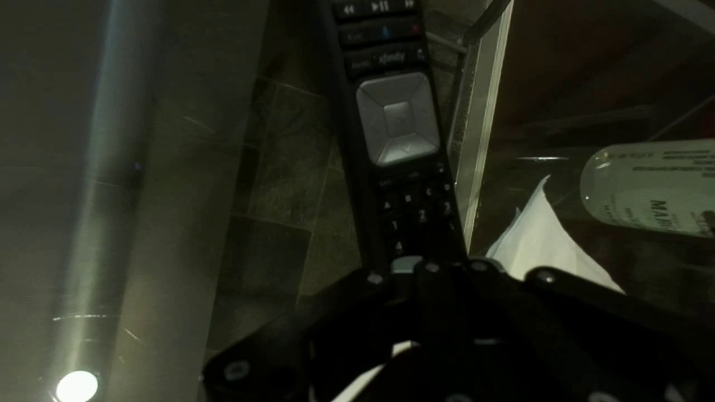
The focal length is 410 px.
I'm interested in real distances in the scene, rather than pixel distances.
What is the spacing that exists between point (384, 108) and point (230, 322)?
0.389 ft

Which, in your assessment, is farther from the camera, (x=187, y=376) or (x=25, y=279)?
(x=187, y=376)

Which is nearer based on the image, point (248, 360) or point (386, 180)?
point (248, 360)

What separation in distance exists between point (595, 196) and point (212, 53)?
219 millimetres

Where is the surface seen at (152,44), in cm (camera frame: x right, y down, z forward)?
(-7.7, -6.0, 15.3)

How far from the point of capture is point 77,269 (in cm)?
15.1

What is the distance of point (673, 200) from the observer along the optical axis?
0.653ft

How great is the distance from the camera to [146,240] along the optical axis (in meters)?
0.16

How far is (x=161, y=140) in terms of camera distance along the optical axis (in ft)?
0.52

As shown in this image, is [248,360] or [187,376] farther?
[187,376]

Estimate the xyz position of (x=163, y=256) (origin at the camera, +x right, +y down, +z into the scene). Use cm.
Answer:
(-7.7, 2.1, 16.2)

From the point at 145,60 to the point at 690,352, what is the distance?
0.19 m

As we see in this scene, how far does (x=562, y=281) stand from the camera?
4.60 inches

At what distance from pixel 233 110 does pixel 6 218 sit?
0.09 m

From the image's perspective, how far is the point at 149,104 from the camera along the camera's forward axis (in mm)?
155

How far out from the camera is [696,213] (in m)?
0.19

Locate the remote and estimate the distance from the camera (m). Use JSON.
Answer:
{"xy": [372, 184], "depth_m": 0.171}

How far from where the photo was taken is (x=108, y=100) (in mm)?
150
